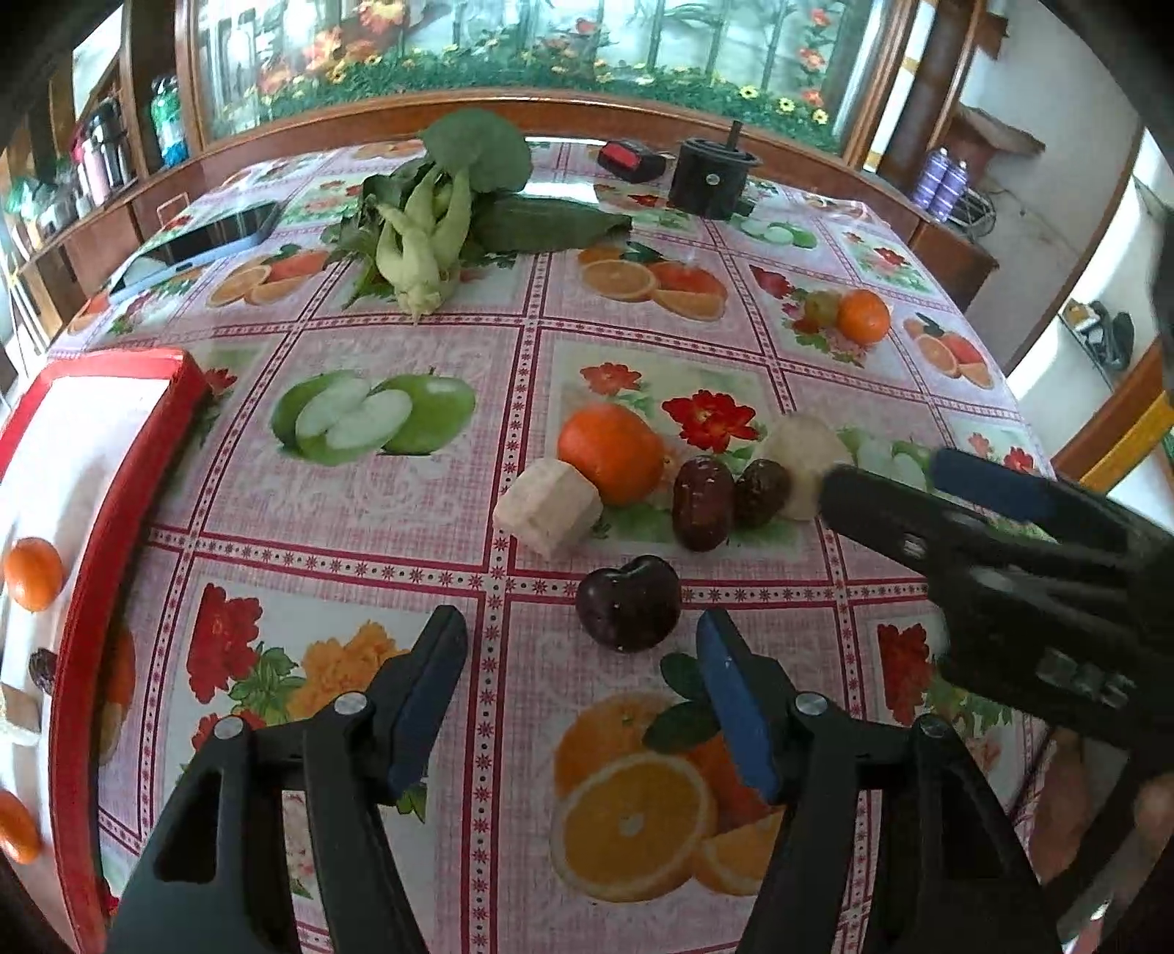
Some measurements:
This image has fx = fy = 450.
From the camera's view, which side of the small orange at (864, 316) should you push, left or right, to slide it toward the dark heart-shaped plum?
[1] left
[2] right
2
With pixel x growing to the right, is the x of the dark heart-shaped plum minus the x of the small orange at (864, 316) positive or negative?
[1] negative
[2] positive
1
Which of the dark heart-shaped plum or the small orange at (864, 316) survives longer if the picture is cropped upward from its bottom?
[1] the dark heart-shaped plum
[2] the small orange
2
